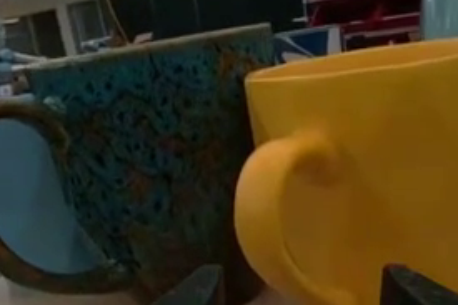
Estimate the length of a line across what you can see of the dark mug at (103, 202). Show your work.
Actual span ≈ 9.2 cm
Opposite edges: (98, 293), (113, 50)
Span in the image = sqrt((113 - 98)^2 + (293 - 50)^2) = 243 px
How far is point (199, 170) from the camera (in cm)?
19.6
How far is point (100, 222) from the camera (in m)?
0.21
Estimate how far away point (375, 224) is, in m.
0.16
